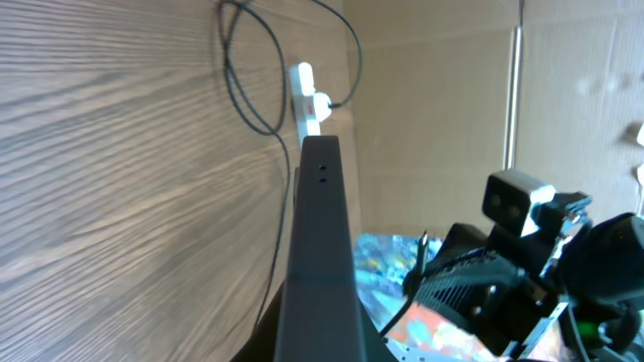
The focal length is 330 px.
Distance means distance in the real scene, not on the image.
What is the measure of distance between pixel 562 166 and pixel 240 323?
0.902 m

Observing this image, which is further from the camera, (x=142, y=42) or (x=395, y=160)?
(x=395, y=160)

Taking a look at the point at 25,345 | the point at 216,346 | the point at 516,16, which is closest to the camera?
the point at 25,345

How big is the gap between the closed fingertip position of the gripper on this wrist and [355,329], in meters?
0.031

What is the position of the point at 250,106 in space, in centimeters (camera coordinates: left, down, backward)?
(10.9, -11.4, -48.9)

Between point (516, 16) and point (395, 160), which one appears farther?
point (395, 160)

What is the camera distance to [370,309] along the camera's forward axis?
4.163 feet

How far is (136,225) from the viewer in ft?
1.024

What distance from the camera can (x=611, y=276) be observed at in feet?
0.845

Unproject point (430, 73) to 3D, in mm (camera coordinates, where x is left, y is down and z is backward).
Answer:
(-300, -302, -911)

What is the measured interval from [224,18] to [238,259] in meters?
0.332

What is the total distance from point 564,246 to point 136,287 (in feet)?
1.288

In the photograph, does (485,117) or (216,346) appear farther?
(485,117)

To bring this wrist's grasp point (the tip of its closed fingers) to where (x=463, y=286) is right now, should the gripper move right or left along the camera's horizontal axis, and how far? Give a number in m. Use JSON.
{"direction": "right", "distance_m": 0.107}

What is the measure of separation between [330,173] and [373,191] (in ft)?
3.251

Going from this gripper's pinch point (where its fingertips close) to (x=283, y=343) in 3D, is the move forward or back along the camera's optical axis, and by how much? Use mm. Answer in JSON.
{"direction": "back", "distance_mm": 37}

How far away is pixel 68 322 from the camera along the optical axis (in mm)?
256

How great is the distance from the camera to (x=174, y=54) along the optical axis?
0.355 meters

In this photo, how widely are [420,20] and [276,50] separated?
1.676ft

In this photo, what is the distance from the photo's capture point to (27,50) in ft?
0.757

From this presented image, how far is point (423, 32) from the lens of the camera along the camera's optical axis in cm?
88.4

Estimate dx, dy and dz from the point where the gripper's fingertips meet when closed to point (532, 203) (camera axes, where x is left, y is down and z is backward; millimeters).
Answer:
(-153, -18, -139)

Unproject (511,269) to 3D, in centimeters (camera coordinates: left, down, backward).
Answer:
(-14.3, 6.7, -24.5)

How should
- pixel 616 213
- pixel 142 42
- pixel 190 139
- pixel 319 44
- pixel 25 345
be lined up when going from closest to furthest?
pixel 25 345 → pixel 142 42 → pixel 190 139 → pixel 319 44 → pixel 616 213

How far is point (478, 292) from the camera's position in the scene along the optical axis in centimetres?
24.9

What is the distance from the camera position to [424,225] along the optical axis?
106.4 cm

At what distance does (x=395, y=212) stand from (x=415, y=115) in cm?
32.4
